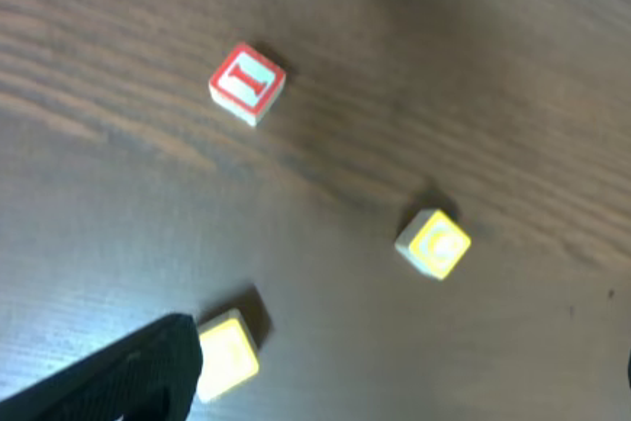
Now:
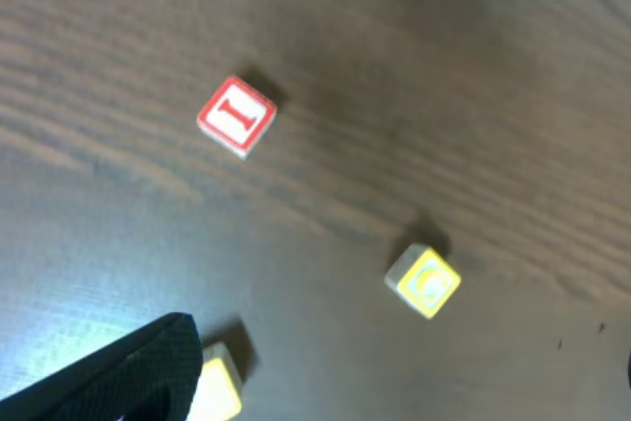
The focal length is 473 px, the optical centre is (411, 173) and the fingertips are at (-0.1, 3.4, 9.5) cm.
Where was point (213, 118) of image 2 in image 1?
[225, 83]
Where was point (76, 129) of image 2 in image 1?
[90, 101]
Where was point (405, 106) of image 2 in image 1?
[408, 76]
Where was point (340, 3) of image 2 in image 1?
out of view
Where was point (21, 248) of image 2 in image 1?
[37, 219]
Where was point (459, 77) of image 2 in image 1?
[459, 49]
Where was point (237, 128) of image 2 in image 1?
[248, 93]
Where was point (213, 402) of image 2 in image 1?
[230, 363]
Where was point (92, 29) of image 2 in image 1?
[104, 4]
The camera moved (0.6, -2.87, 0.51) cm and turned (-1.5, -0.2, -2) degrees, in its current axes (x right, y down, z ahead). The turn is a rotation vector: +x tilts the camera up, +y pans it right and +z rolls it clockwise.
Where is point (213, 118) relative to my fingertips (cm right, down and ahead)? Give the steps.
In image 1: (225, 83)
Lens distortion: small
With the camera's turn undone = (225, 83) rotated by (1.5, 0.2, 2) degrees = (229, 64)
Shift in y = 64 - 118 = -54 px
Pixels from centre = 64 - 173 = -109 px
Depth = (focal length × move down - pixels from centre × move ahead) / shift = (473 × (-2.87) - (-109) × 0.51) / (-54) = (-1357.51 - (-55.59)) / (-54) = -1301.92 / (-54) = 24.1 cm
Right of the camera = (x - centre x) × depth / focal length = (213 - 411) × 24.1 / 473 = -10.1 cm
Down from the camera = (y - centre y) × depth / focal length = (118 - 173) × 24.1 / 473 = -2.8 cm
Offset = (right, down, depth) - fingertips = (-10.1, -2.8, 24.1) - (-0.1, 3.4, 9.5) = (-10.0, -6.2, 14.6) cm
Would the fingertips close on that exact spot? no
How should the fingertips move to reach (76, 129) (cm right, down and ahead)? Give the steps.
In image 1: (90, 101)
Lens distortion: small
With the camera's turn undone = (90, 101) rotated by (1.5, 0.2, 2) degrees = (94, 77)
Shift in y = 77 - 129 = -52 px
Pixels from centre = 77 - 173 = -96 px
Depth = (focal length × move down - pixels from centre × move ahead) / shift = (473 × (-2.87) - (-96) × 0.51) / (-52) = (-1357.51 - (-48.96)) / (-52) = -1308.55 / (-52) = 25.2 cm
Right of the camera ≈ -18.1 cm
Down from the camera ≈ -2.3 cm
Offset = (right, down, depth) - fingertips = (-18.1, -2.3, 25.2) - (-0.1, 3.4, 9.5) = (-18.0, -5.7, 15.7) cm
Would the fingertips close on that exact spot? no
